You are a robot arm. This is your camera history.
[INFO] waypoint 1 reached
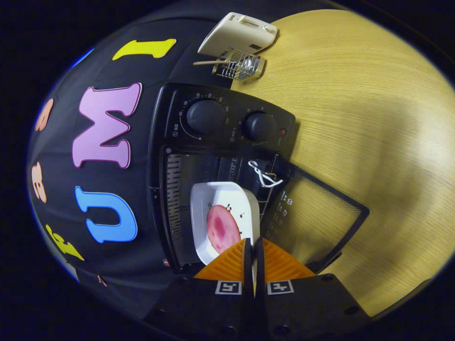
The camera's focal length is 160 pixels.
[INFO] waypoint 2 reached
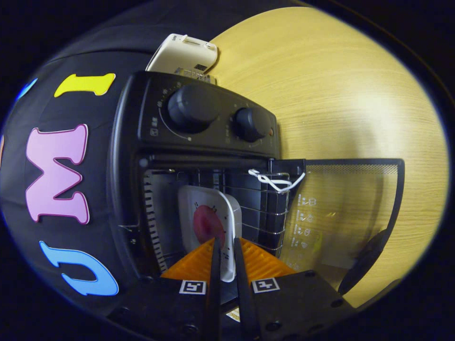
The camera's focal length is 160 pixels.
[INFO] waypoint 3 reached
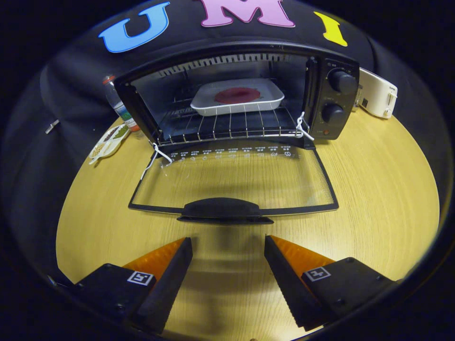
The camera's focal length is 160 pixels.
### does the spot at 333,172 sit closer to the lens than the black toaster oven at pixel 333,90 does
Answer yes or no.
no

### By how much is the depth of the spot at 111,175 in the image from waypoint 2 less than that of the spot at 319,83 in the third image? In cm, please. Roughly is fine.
7 centimeters

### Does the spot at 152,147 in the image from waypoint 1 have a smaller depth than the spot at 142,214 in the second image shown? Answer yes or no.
no

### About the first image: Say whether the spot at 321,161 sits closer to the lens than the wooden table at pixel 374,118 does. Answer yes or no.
no

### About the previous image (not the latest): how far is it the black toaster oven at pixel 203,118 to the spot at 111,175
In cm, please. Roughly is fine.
7 centimeters

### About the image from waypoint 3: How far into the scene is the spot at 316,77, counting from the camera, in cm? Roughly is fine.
14 centimeters

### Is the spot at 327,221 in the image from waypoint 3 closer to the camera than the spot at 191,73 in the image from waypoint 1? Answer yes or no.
yes

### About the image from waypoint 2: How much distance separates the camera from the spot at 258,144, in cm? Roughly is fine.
16 centimeters

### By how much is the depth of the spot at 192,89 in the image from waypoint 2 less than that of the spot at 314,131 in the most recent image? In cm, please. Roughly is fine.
14 centimeters

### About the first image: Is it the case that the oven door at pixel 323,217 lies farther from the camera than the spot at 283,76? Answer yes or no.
no

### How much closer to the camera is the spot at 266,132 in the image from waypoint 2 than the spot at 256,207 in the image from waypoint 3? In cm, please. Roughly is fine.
3 centimeters

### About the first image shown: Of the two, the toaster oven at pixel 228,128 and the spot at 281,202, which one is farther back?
the spot at 281,202

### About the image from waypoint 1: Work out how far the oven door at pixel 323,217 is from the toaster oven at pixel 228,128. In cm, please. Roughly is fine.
18 centimeters

